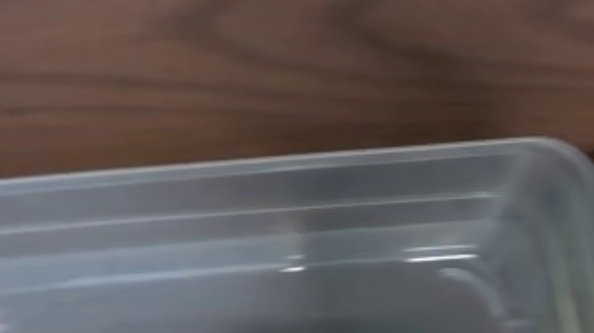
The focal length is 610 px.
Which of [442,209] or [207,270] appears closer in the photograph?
[442,209]

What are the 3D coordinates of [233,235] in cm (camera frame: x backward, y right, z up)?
(-25.9, -2.6, -2.9)

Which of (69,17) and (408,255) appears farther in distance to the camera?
(69,17)

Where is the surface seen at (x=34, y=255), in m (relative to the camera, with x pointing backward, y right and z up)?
(-0.274, -0.112, -0.039)

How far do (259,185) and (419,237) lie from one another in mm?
82

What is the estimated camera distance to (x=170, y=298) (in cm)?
28.1

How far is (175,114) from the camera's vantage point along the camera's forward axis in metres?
0.327

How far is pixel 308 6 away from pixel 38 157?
0.163 meters

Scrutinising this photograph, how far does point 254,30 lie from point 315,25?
0.112 ft

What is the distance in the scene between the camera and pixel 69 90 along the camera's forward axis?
13.49 inches

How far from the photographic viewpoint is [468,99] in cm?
30.8

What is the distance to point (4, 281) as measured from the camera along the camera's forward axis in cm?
29.5

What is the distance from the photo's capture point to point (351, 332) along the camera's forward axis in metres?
0.262

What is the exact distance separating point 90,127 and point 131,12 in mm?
74

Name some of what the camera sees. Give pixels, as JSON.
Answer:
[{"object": "clear tub", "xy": [330, 222]}]

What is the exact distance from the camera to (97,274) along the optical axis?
28.8cm

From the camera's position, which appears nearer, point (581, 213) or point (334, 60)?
point (581, 213)

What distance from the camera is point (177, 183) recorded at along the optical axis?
8.40 inches
